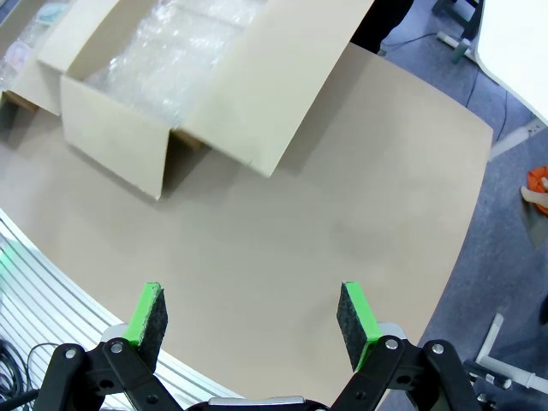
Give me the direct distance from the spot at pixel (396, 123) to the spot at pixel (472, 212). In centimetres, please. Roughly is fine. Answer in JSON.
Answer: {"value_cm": 20}
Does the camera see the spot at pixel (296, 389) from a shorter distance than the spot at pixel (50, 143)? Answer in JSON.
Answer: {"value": true}
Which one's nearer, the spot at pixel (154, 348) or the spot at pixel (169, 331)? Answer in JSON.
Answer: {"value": "spot at pixel (154, 348)"}
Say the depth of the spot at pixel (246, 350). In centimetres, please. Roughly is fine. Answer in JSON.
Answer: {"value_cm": 41}
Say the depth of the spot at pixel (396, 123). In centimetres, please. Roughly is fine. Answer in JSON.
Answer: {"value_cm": 47}
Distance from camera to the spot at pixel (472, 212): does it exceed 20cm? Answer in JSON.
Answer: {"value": true}
